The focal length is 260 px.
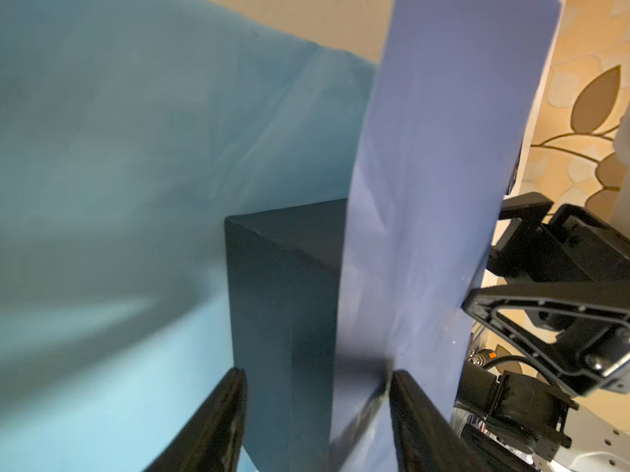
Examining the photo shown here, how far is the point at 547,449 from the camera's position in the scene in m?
0.321

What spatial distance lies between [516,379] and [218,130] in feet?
1.620

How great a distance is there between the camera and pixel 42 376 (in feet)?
0.285

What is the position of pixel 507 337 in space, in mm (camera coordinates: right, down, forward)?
(110, 54, 148)

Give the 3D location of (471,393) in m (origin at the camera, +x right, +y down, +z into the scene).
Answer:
(0.240, 0.225, 0.397)

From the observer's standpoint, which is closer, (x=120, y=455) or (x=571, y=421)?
(x=120, y=455)

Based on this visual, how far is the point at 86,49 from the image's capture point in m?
0.076

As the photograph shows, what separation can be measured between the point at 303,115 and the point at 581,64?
698 millimetres

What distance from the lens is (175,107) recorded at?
9.4cm

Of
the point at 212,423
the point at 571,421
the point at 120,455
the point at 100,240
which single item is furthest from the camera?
the point at 571,421

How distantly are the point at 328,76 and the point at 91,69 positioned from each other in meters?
0.098

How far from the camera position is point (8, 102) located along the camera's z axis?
0.227ft

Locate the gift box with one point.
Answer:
(282, 286)

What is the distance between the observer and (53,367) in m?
0.088

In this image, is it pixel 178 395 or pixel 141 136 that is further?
pixel 178 395

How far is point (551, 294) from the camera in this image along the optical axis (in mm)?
131

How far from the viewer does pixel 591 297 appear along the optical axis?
0.125 metres
